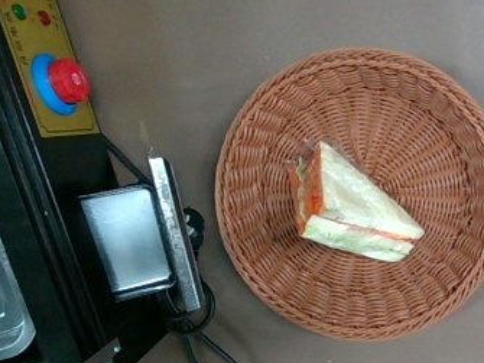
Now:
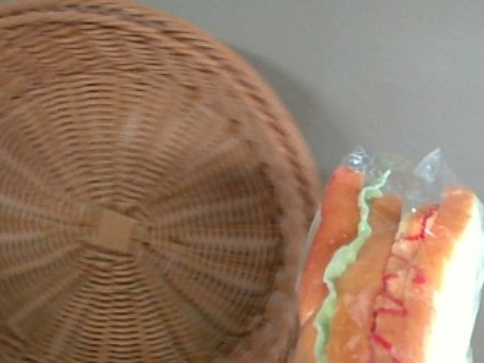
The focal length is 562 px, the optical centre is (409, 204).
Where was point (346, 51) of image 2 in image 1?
[465, 34]
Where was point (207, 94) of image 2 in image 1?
[393, 89]
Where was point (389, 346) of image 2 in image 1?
moved
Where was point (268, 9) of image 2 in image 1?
[409, 25]
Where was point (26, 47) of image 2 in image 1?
[287, 97]
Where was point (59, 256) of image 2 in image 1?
hidden
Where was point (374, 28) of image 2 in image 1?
[478, 13]
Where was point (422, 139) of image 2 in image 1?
out of view
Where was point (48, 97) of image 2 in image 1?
[299, 125]
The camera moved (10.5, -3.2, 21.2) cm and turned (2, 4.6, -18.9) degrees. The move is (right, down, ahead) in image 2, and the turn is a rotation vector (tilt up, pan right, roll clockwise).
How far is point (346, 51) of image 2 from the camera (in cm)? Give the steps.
Same point in image 1: (465, 34)
Lens distortion: small
With the camera's turn undone = (465, 34) rotated by (-2, -4.6, 18.9) degrees = (468, 76)
Parallax in x = 468 - 346 = 122 px
Pixels from centre = 468 - 409 = 59 px
Depth = (focal length * move right - pixels from centre * move ahead) / parallax = (562 * 10.5 - 59 * 21.2) / 122 = (5901 - 1250.8) / 122 = 4650.2 / 122 = 38.1 cm
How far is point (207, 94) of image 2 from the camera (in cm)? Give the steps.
Same point in image 1: (393, 89)
Lens distortion: small
With the camera's turn undone = (393, 89) rotated by (-2, -4.6, 18.9) degrees = (384, 102)
Parallax in x = 384 - 207 = 177 px
Pixels from centre = 384 - 409 = -25 px
Depth = (focal length * move right - pixels from centre * move ahead) / parallax = (562 * 10.5 - (-25) * 21.2) / 177 = (5901 - (-530)) / 177 = 6431 / 177 = 36.3 cm
